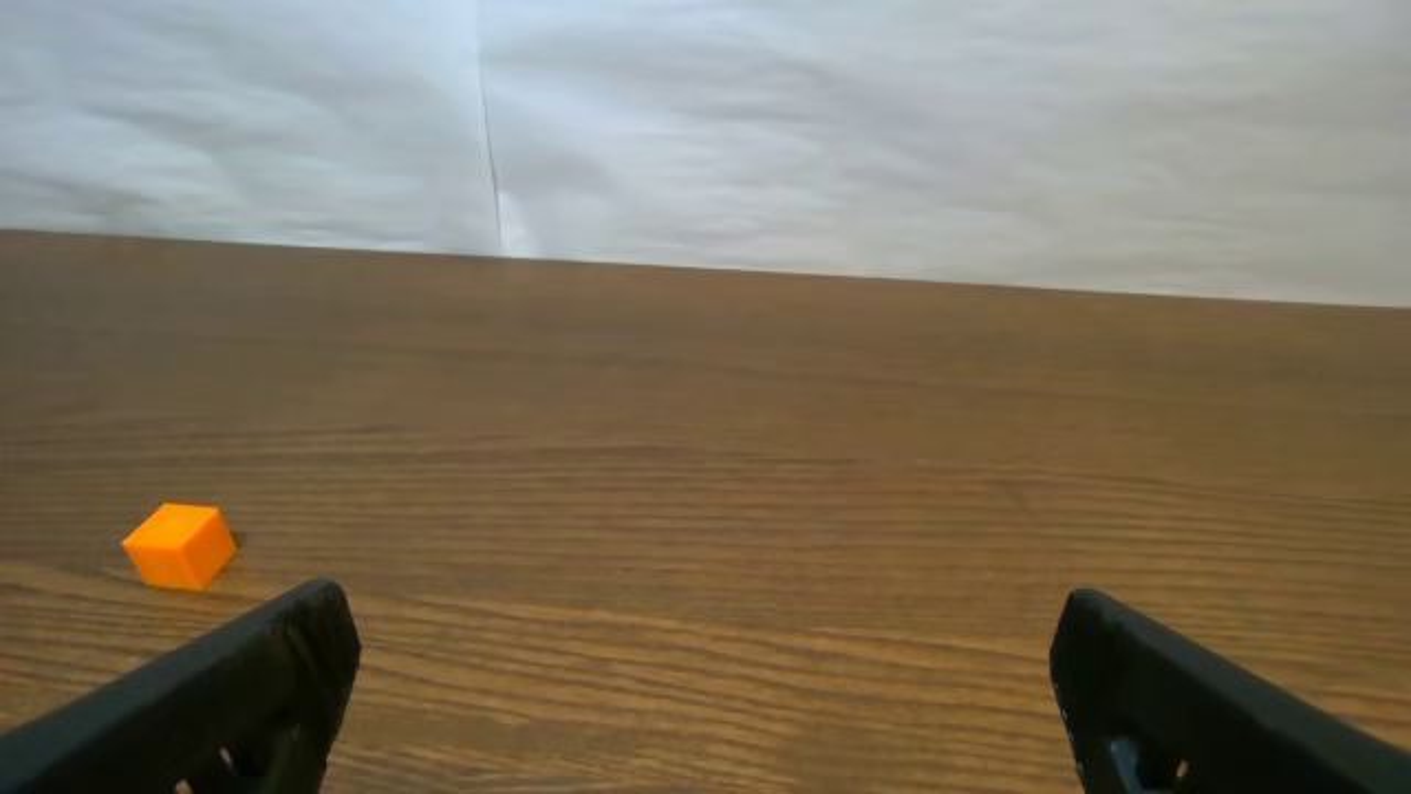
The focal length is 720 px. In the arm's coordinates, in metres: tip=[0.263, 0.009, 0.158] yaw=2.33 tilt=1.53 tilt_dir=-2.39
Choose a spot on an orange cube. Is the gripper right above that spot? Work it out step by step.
Orange cube: at (179, 548)
Going straight down, the gripper lands: below the picture
Error right in the picture ≈ -0.225 m
Error up in the picture ≈ 0.161 m
Picture right, in the arm's axes = (cos(yaw), sin(yaw)) = (cos(2.33), sin(2.33)) = (-0.688, 0.725)
Picture up, in the arm's axes = (-sin(yaw), cos(yaw)) = (-0.725, -0.688)
Move = error right × picture right + error up × picture up = -0.225 × (-0.688, 0.725) + 0.161 × (-0.725, -0.688) = (0.038, -0.274) m
Goal = tip + move = (0.263, 0.009) + (0.038, -0.274) = (0.301, -0.265) m
Distance to move = √(0.038² + (-0.274)²) = 0.277 m
Lined up (within 0.02 m)? 0.277 ≥ 0.02, so no
